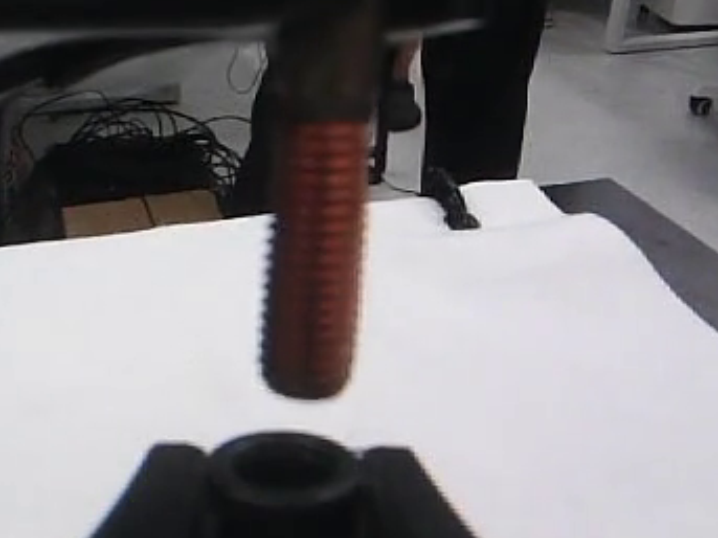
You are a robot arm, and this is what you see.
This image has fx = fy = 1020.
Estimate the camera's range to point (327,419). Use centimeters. approx. 53.0 centimeters
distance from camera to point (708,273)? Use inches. approx. 26.9 inches
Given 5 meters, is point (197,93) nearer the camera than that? yes
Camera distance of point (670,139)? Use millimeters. approx. 2857 millimeters
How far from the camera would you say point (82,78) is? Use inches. approx. 5.2 inches
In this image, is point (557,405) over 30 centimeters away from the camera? yes
